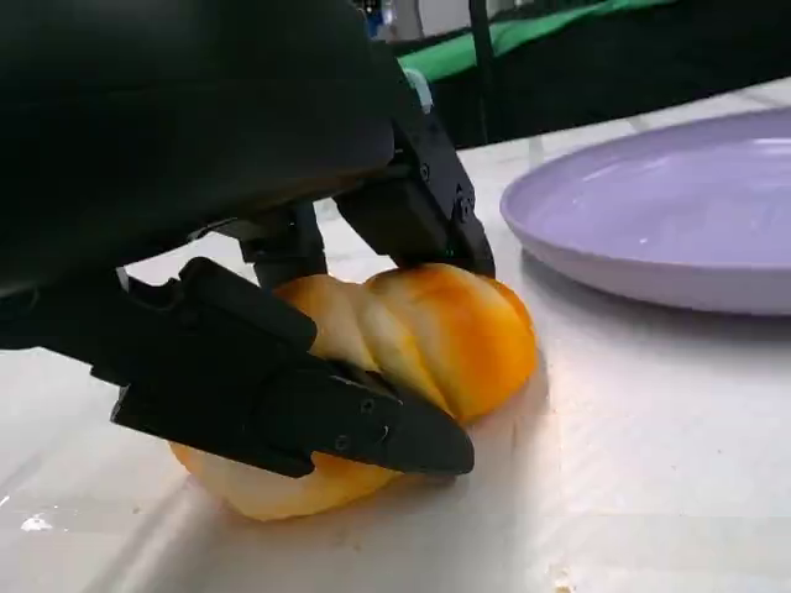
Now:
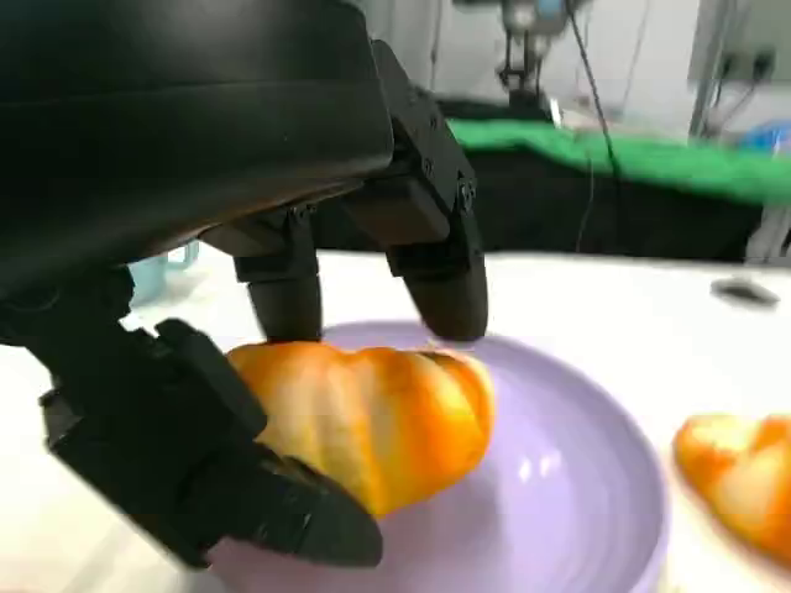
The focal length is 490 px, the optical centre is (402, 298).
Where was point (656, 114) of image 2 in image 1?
out of view
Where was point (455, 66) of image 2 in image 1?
out of view
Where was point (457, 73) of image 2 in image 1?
out of view
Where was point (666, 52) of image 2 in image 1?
out of view
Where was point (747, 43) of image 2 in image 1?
out of view
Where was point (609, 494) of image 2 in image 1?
out of view
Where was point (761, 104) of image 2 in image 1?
out of view
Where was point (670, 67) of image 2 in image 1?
out of view
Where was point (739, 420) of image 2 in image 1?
out of view
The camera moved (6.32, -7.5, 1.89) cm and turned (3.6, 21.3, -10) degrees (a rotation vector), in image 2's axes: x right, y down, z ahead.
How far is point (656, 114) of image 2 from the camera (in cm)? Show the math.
Same point in image 1: out of view, so can't triangulate
Estimated depth ≈ 193.2 cm
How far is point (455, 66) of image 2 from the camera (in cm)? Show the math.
Same point in image 1: out of view, so can't triangulate
Estimated depth ≈ 193.5 cm
